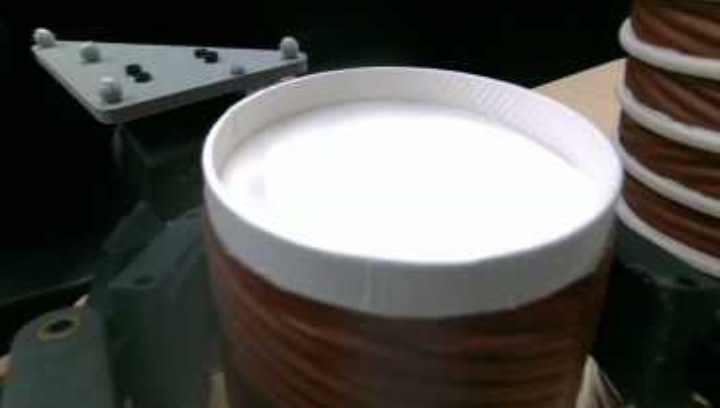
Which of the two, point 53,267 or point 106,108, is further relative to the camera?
point 53,267

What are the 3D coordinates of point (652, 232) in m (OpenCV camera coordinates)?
(0.076, 0.007, 0.111)

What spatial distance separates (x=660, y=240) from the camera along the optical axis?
0.358 feet

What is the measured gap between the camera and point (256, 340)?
6.7cm

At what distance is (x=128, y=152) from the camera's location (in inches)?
5.15

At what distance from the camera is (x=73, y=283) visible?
325 mm

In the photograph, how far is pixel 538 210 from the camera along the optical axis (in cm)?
7.1

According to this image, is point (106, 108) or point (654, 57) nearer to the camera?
point (654, 57)

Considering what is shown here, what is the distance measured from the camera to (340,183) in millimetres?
76

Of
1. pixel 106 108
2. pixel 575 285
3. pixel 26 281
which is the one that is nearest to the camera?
pixel 575 285

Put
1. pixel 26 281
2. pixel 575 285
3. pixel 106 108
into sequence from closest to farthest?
pixel 575 285 → pixel 106 108 → pixel 26 281

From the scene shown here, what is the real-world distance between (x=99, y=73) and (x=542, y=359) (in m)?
0.144

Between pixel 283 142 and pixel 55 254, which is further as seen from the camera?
pixel 55 254

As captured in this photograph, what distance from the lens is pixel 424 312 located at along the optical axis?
2.23 inches

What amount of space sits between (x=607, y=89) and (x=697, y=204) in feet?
1.588

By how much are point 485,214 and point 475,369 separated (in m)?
0.024

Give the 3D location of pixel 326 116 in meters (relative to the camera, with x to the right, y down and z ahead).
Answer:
(-0.007, -0.019, 0.093)

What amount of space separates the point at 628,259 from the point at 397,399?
0.155 ft

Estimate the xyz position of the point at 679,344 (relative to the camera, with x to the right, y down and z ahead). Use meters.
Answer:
(0.052, 0.023, 0.070)

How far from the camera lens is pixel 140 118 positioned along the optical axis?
125mm

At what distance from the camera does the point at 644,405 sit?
7.4 cm

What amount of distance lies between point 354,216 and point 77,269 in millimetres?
358
